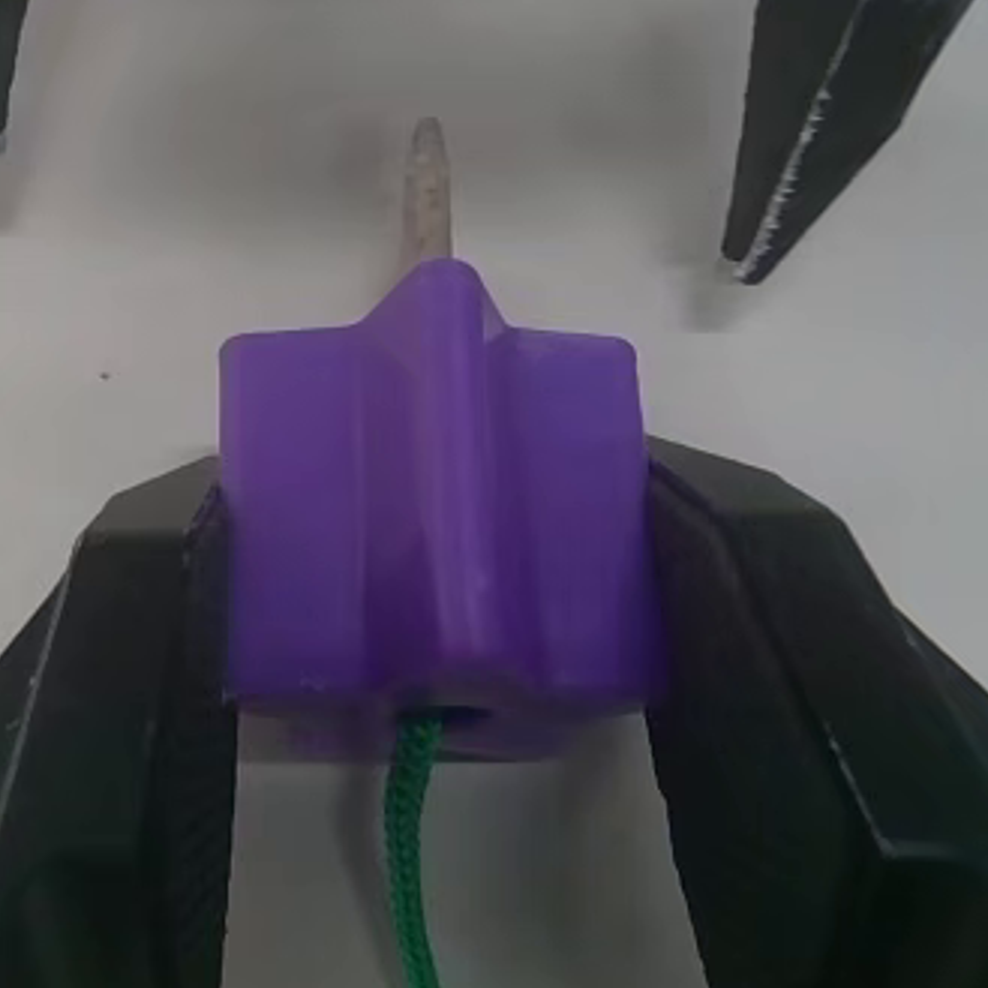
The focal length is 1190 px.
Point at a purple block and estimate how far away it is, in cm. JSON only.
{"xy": [433, 463], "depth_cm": 7.7}
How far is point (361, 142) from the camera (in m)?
0.125
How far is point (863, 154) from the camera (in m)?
0.098
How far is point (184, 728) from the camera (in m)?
0.068
